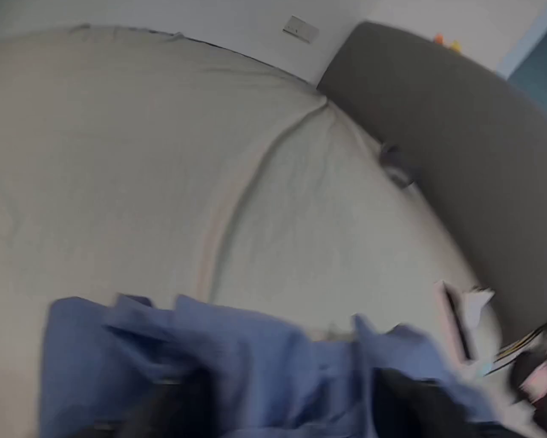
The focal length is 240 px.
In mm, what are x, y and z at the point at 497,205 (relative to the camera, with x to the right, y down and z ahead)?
(573, -67, 449)

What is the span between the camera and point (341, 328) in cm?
19.5

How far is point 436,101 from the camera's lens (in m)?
0.63

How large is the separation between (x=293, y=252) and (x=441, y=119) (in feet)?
2.39

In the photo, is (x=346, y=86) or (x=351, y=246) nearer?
(x=351, y=246)

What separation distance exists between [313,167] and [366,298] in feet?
0.77

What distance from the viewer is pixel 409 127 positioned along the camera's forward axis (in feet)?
2.37

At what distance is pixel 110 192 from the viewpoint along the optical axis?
18.0cm

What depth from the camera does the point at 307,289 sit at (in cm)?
20.9

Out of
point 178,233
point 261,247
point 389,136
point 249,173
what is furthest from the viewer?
point 389,136

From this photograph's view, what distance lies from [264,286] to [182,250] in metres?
0.07

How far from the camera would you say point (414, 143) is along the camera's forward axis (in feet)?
2.30

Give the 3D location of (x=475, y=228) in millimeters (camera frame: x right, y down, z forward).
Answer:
(534, 0, 499)

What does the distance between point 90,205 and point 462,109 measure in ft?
2.87

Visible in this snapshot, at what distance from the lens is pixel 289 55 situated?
45.38 inches

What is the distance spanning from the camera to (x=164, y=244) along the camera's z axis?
0.17 metres

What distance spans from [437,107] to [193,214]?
819mm

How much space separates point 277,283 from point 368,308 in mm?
110

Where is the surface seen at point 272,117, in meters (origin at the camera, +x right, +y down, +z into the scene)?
(-0.006, -0.208, 0.476)

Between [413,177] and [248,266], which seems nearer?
[248,266]

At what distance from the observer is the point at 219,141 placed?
0.31m

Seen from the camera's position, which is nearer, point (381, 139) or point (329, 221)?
point (329, 221)

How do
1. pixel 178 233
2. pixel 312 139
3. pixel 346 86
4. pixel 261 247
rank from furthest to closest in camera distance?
pixel 346 86
pixel 312 139
pixel 261 247
pixel 178 233
